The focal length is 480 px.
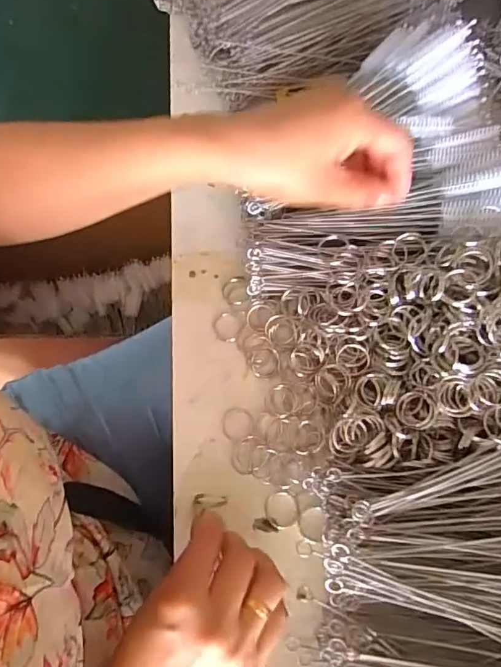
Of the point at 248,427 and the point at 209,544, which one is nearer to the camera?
the point at 209,544

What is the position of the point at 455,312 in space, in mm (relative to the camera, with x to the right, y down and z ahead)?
(143, -15, 341)

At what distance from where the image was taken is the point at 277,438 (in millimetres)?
363

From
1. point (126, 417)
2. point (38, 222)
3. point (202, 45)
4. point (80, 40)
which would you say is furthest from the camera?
point (80, 40)

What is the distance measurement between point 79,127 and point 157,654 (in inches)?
12.60

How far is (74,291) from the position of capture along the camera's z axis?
1046 millimetres

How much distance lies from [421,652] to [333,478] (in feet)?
0.359

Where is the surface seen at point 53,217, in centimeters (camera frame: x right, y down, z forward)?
(-14.5, -8.6, 34.2)

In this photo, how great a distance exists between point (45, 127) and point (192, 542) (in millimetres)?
288

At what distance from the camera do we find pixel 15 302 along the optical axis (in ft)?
3.646

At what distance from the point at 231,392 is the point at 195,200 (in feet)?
0.587

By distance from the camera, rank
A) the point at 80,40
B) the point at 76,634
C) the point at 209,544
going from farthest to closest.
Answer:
the point at 80,40, the point at 209,544, the point at 76,634

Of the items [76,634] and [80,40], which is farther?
[80,40]

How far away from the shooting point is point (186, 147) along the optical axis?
0.284 m

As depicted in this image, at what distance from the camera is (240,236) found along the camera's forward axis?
41.8cm

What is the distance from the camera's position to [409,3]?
0.453 metres

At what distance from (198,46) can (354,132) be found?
0.282 meters

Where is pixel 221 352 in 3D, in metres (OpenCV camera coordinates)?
(-0.024, 0.016, 0.386)

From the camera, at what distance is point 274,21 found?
45.8 cm

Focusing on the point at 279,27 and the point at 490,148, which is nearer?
the point at 490,148

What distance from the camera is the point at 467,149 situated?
0.377 m

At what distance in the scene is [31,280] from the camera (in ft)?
3.643

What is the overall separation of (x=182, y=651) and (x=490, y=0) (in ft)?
1.959
